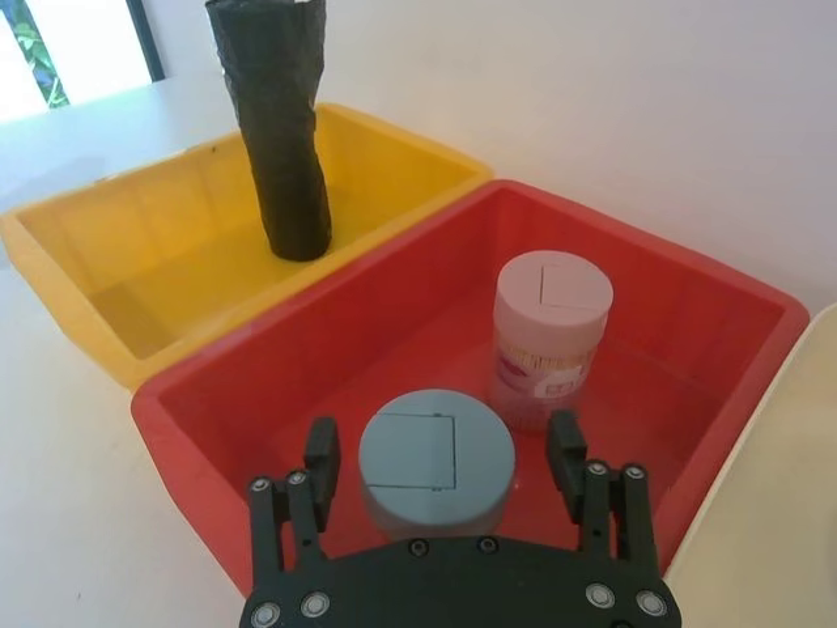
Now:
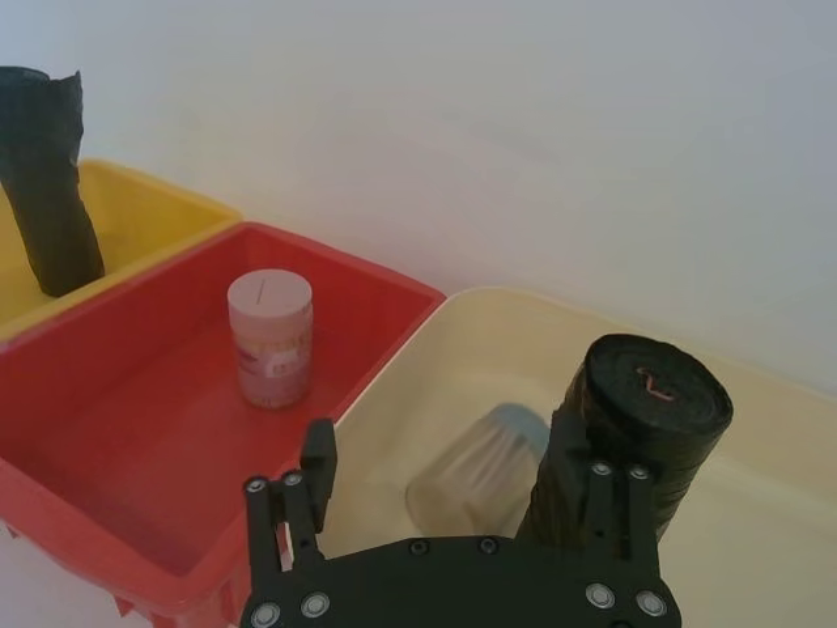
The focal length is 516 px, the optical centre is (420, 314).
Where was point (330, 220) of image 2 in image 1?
[594, 176]
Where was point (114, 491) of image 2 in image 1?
[346, 516]
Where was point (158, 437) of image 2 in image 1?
hidden
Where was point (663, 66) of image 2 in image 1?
out of view
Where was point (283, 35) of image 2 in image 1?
out of view
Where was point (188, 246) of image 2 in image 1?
[432, 210]
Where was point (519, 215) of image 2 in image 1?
out of view
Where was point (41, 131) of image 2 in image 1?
[283, 67]
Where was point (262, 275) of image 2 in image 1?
[539, 259]
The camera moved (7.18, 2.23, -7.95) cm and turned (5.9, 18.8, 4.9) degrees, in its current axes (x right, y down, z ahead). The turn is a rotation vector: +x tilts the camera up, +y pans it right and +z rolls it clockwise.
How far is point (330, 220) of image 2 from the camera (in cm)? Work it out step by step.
Same point in image 1: (594, 176)
Lens distortion: small
Corrected for the turn = (594, 176) rotated by (-5.9, -18.8, -4.9) degrees = (408, 231)
Parallax in x = 408 − 330 = 78 px
Pixels from centre = 408 − 420 = -12 px
Depth = (focal length × move right − pixels from centre × move ahead) ÷ parallax = (516 × 7.18 − (-12) × (-7.95)) ÷ 78 = (3704.88 − 95.4) ÷ 78 = 3609.48 ÷ 78 = 46.3 cm
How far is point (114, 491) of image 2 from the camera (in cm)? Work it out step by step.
Same point in image 1: (346, 516)
Lens distortion: small
Corrected for the turn = (346, 516) rotated by (-5.9, -18.8, -4.9) degrees = (172, 621)
Parallax in y = 621 − 491 = 130 px
Pixels from centre = 621 − 314 = 307 px
Depth = (focal length × move down − pixels from centre × move ahead) ÷ parallax = (516 × 2.23 − 307 × (-7.95)) ÷ 130 = (1150.68 − (-2440.65)) ÷ 130 = 3591.33 ÷ 130 = 27.6 cm
